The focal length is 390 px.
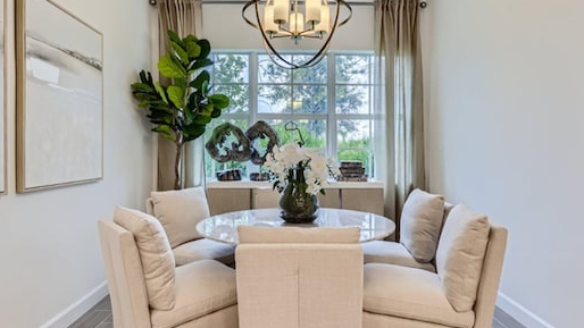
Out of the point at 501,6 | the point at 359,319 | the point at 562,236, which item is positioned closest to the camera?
the point at 359,319

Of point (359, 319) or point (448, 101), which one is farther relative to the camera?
point (448, 101)

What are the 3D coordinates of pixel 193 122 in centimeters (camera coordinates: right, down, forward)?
(-97, -42, 383)

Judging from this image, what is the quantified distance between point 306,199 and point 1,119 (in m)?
1.68

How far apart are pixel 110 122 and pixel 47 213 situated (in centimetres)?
108

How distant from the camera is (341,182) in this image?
413cm

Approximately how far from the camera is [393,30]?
4.17 meters

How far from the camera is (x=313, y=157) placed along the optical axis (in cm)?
233

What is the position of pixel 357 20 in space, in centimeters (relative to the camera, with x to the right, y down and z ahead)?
(73, -161, 431)

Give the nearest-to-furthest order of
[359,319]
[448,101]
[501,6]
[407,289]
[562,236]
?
[359,319] → [407,289] → [562,236] → [501,6] → [448,101]

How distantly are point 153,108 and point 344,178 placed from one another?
209 centimetres

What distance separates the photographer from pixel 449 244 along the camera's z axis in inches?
74.3

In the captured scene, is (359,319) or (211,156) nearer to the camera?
(359,319)

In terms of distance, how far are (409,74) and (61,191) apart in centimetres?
342

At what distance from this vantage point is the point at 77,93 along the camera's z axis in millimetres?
2677

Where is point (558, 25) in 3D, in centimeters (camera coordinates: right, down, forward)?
(159, -83, 229)

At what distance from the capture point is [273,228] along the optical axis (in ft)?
5.49

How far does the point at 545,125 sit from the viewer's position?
241 cm

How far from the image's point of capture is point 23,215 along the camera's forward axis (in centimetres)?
220

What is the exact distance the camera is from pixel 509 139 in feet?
9.19

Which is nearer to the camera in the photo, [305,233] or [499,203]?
[305,233]

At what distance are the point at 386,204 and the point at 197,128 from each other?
2.14m

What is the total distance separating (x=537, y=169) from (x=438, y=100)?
5.76 ft
